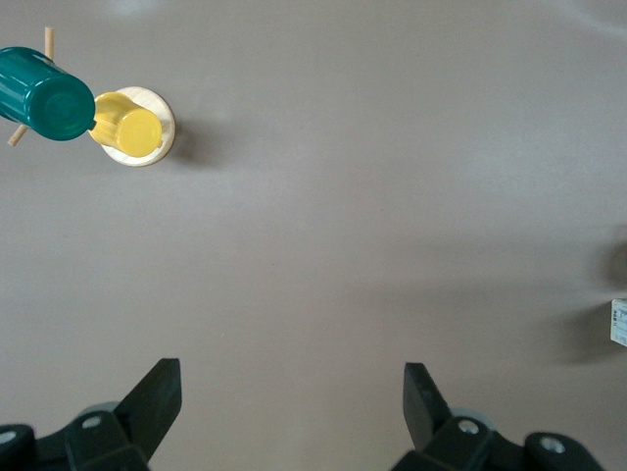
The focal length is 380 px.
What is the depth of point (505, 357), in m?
0.66
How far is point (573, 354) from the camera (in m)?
0.66
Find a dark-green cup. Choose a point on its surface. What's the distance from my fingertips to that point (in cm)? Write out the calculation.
Where the fingertips would meet: pixel (292, 383), depth: about 16.4 cm
Dark-green cup: pixel (41, 94), depth: about 35.4 cm
Ahead = object depth - fingertip depth = 35.4 - 16.4 = 19.0 cm
Right of the fingertips: about -24.8 cm
Down from the fingertips: about -19.9 cm
Distance = sqrt(ahead^2 + right^2 + down^2) = sqrt(19.0^2 + (-24.8)^2 + (-19.9)^2) = 37.0 cm
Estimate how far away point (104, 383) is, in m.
0.69
